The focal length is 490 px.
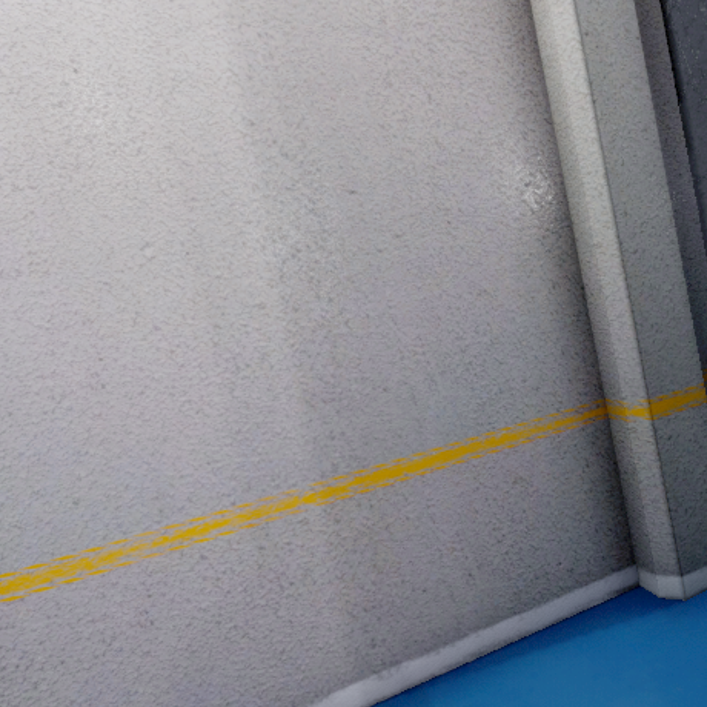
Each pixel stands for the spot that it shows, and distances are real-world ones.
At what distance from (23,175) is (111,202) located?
0.33m

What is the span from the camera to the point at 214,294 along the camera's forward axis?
2.25 meters

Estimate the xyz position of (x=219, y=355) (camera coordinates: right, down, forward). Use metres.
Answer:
(-0.59, 0.00, 2.26)

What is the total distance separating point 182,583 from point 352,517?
77cm

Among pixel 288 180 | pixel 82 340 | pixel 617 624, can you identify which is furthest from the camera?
pixel 617 624

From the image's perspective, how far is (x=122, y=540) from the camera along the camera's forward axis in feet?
7.22

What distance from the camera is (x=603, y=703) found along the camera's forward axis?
211 cm

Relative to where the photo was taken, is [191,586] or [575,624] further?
[575,624]

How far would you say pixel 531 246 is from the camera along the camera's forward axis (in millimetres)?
2587

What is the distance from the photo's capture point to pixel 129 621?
2216 millimetres

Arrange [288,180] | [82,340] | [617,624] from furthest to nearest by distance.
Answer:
[617,624] > [288,180] > [82,340]

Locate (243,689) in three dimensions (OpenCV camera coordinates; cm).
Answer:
(-47, 147, 232)

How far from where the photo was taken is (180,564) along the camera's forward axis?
7.39 ft

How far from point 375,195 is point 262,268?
2.18ft

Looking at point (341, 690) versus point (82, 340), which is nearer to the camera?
point (82, 340)

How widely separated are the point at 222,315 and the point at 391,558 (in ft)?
4.63

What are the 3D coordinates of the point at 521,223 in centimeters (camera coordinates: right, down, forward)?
(93, -72, 257)

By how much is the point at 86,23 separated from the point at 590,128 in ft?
7.90

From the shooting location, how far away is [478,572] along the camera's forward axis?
2556mm

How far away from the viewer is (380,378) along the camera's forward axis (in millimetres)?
2422

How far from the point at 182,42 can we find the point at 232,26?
0.24 m

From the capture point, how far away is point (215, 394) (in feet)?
7.43

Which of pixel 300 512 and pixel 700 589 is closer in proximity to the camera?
pixel 300 512
